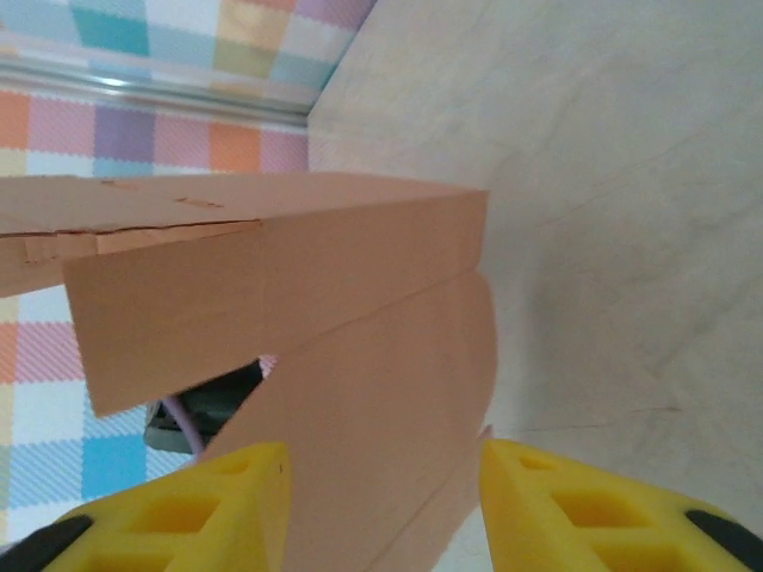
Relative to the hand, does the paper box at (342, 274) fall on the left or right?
left
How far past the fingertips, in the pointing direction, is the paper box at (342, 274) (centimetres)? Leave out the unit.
6.9
